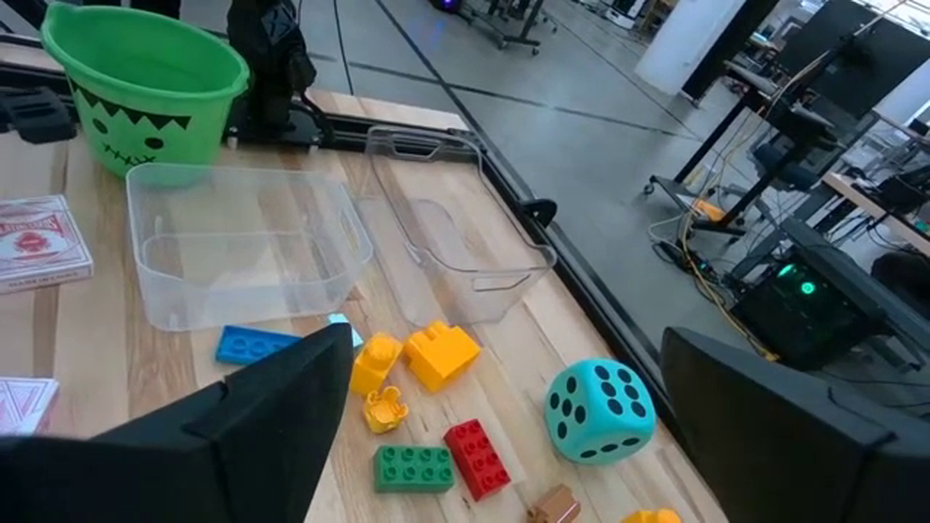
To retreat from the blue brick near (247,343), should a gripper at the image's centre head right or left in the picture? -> right
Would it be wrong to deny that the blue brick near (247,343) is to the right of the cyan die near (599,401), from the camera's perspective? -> no
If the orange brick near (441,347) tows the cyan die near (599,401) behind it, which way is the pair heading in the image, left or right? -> left
